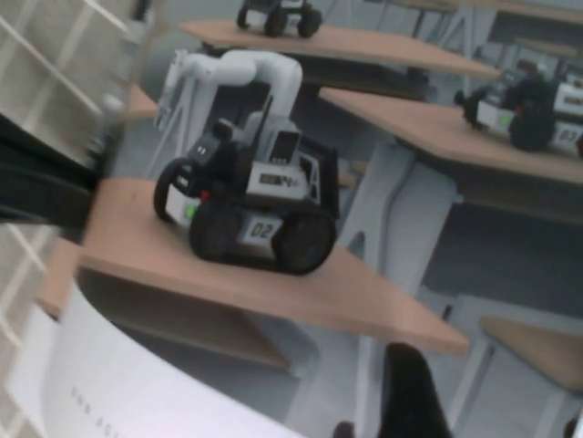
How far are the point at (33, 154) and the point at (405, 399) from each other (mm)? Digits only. 178
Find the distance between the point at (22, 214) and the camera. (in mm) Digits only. 215
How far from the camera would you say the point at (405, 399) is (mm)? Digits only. 91
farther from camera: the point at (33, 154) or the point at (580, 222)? point at (33, 154)
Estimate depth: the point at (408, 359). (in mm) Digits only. 104
